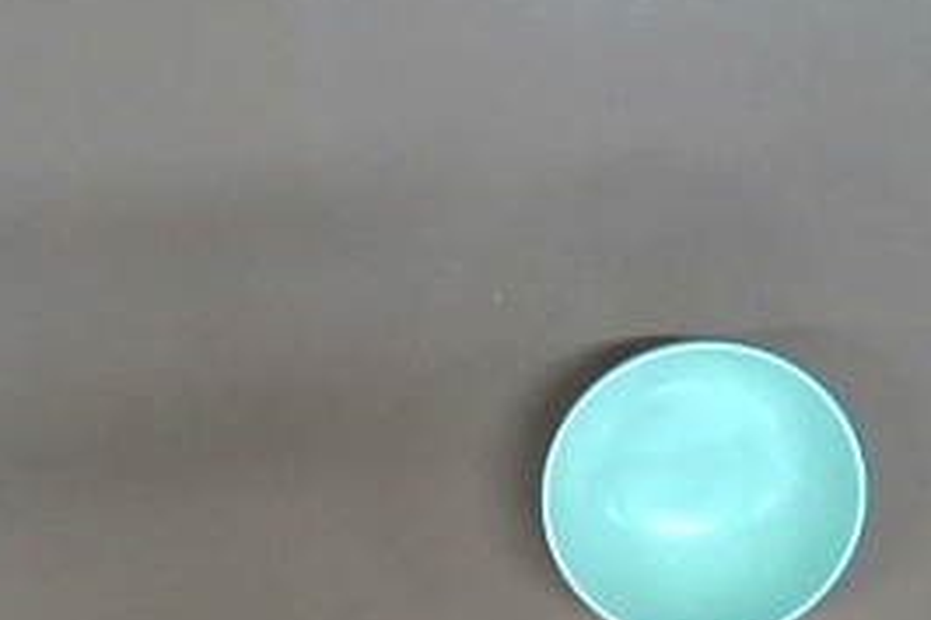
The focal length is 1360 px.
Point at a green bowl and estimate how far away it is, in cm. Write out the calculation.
Position in the image: (701, 474)
Edges: (592, 606), (815, 383)
Span in the image = √((815 − 592)² + (606 − 383)²) = 315 px
Real span ≈ 13.6 cm
Depth = focal length × real span / span in the image = 1360 × 13.6 / 315 = 58.7 cm
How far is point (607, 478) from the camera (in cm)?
60.6
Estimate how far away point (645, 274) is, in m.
0.601
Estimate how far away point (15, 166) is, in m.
0.602
